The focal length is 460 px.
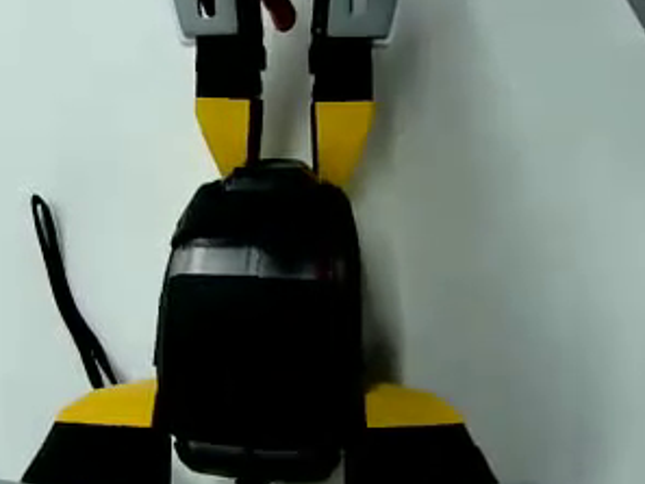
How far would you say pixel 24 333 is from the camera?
0.577 ft

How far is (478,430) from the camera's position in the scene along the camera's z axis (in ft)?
0.543

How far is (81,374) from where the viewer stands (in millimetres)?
171

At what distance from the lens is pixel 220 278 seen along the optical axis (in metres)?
0.094

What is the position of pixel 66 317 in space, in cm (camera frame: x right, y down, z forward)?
(-10.9, 3.6, 17.6)

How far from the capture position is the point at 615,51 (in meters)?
0.232

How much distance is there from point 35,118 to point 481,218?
23.8 cm

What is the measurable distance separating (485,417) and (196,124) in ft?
0.607

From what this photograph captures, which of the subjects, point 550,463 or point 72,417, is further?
point 550,463

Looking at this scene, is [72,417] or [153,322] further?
[153,322]

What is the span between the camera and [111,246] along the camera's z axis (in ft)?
0.627

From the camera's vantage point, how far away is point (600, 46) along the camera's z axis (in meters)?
0.233

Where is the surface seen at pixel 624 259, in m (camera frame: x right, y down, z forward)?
(0.145, 0.013, 0.188)

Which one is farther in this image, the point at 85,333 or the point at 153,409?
the point at 85,333

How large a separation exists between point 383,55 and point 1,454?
0.898 feet

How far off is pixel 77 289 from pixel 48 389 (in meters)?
0.048

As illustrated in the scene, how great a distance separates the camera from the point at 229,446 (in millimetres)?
97

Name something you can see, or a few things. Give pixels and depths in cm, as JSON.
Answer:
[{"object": "tape", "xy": [261, 300], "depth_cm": 9.4}]
